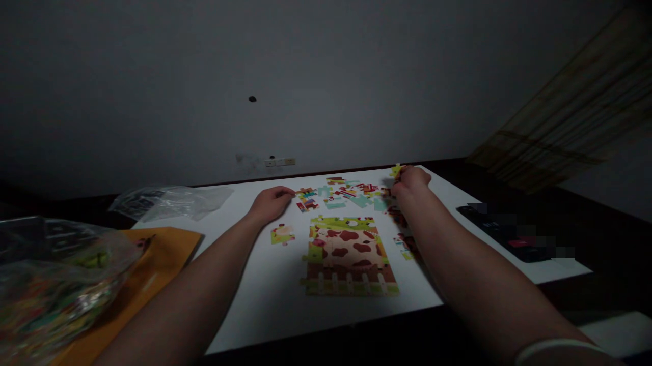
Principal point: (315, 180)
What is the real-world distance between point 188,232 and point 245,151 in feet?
3.563

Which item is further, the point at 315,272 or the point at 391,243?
the point at 391,243

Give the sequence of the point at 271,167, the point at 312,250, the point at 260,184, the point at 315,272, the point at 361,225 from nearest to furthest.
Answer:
the point at 315,272 → the point at 312,250 → the point at 361,225 → the point at 260,184 → the point at 271,167

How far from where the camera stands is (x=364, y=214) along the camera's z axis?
398 mm

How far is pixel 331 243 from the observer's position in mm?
331

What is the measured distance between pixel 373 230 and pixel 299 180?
289 millimetres

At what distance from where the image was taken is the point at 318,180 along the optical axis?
0.524 meters

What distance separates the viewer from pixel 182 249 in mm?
301

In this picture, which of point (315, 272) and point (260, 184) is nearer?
point (315, 272)

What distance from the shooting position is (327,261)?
0.299 meters

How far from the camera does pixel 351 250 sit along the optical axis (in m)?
0.316

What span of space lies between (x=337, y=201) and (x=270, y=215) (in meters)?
0.183

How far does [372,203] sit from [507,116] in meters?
2.090

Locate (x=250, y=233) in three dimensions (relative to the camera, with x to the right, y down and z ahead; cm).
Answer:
(-13.1, 14.0, 31.5)

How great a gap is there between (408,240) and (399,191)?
13.7 cm

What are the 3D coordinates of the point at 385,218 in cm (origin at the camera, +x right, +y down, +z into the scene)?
(17.1, 12.1, 38.7)

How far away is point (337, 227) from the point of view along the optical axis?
14.36 inches

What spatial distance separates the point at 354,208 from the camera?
415mm

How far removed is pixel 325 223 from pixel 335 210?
0.053 metres

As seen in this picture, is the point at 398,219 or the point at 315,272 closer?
the point at 315,272

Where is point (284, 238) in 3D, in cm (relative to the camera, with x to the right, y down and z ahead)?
(-6.8, 16.8, 34.5)

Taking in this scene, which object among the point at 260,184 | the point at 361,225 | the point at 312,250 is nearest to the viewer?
the point at 312,250

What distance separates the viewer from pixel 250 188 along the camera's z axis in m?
0.536
